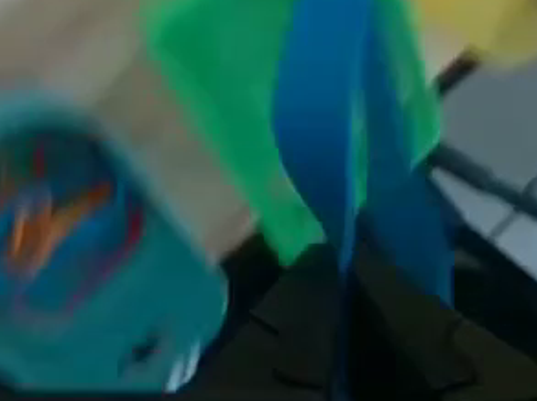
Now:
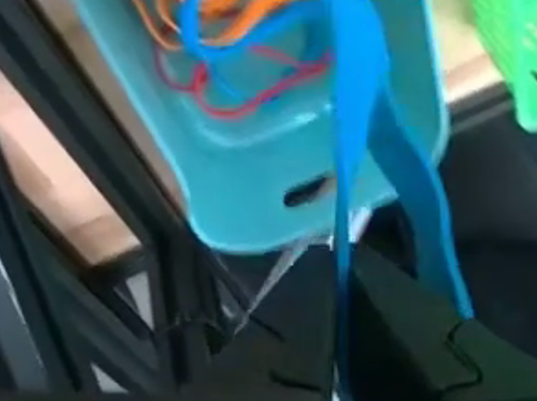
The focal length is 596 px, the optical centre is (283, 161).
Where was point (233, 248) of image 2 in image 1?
out of view
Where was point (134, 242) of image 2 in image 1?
out of view
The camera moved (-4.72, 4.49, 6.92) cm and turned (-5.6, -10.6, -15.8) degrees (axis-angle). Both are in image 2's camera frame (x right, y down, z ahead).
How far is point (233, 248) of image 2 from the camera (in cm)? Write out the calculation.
Match in image 1: out of view, so can't triangulate
Estimated depth: about 23.5 cm
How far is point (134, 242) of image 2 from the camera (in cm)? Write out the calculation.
Match in image 1: out of view, so can't triangulate
Estimated depth: about 29.8 cm
